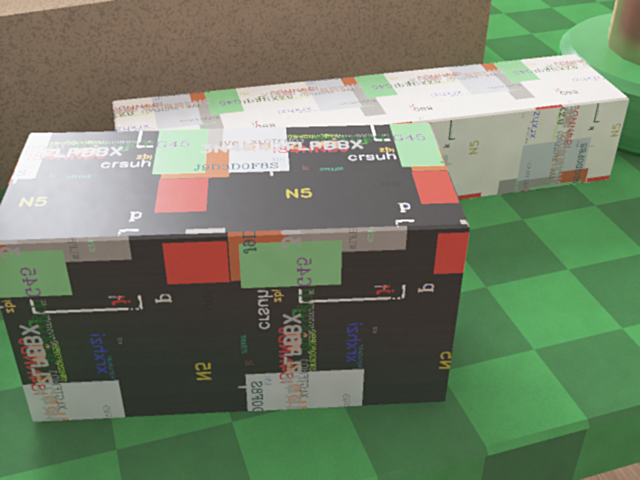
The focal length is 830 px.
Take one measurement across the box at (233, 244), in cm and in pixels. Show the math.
True span ≈ 8.8 cm
Edge pixels: (231, 128), (238, 411)
Span in the image = √((238 − 231)² + (411 − 128)²) = 283 px
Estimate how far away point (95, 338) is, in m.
0.234
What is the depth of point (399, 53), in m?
0.406
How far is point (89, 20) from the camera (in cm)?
33.4
